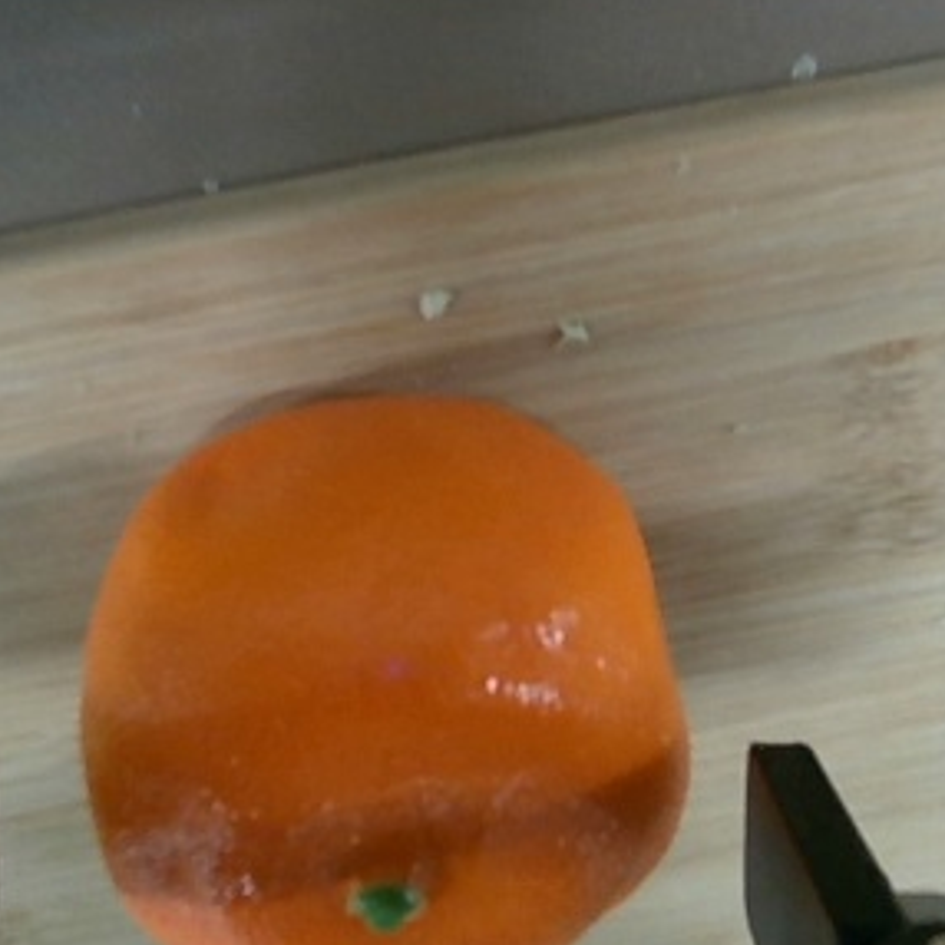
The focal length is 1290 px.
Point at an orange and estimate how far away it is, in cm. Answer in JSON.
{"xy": [388, 718], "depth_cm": 13.2}
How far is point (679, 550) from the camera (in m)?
0.190
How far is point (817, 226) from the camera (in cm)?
17.0
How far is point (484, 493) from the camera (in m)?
0.154
